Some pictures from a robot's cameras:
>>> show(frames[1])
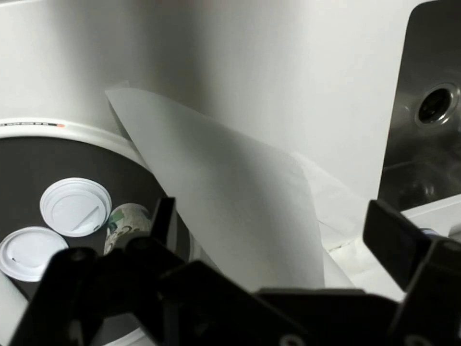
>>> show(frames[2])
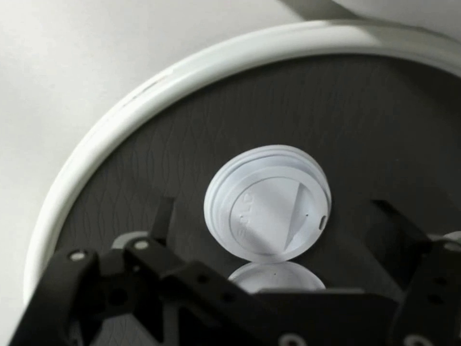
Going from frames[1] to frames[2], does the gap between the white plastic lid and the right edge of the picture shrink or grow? shrink
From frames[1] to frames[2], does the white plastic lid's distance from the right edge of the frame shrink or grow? shrink
